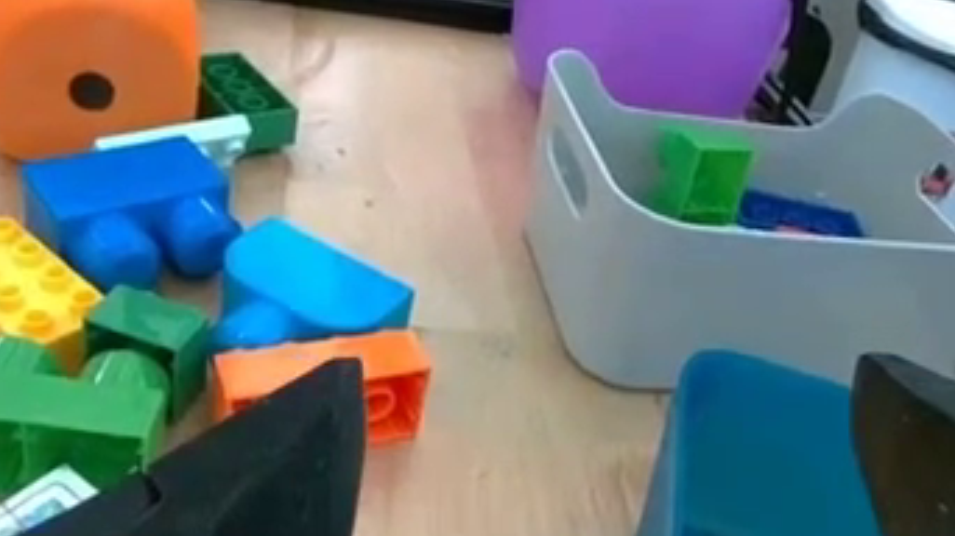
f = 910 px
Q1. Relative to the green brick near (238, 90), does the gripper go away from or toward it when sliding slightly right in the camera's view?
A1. away from

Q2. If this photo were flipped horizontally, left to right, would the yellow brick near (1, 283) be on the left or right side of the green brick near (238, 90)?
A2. right

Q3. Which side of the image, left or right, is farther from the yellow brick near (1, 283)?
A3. right

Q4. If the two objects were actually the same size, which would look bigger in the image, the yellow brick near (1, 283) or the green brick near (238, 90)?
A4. the yellow brick

